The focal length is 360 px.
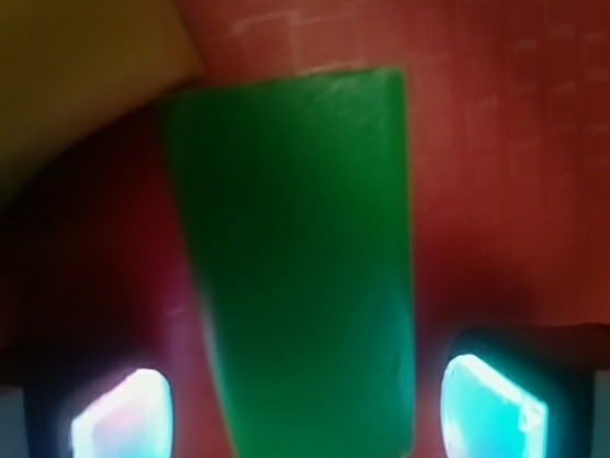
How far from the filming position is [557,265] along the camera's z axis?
3.01 inches

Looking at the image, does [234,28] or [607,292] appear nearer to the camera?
[234,28]

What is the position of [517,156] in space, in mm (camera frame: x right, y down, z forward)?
(40, -14, 67)

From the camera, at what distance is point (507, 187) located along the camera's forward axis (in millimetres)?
69

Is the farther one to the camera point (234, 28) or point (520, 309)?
point (520, 309)

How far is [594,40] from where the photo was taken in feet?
0.21

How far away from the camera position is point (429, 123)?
0.06 metres

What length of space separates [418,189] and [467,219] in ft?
0.04

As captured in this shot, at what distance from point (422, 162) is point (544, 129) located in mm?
26

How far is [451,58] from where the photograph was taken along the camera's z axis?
0.06m

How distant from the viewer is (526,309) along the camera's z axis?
0.08 metres

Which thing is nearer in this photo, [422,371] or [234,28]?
[234,28]

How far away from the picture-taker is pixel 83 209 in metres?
0.06

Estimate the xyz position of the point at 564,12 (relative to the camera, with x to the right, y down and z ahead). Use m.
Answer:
(0.048, -0.040, 0.062)

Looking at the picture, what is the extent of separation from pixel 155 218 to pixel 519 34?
0.235ft

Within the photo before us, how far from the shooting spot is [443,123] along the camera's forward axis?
6.3 cm

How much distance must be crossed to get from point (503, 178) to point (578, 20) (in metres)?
0.03

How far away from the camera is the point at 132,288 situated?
0.210 ft

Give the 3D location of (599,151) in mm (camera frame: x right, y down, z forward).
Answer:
(61, -16, 71)

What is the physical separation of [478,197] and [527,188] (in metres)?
0.01

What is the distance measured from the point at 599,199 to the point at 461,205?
0.112 ft
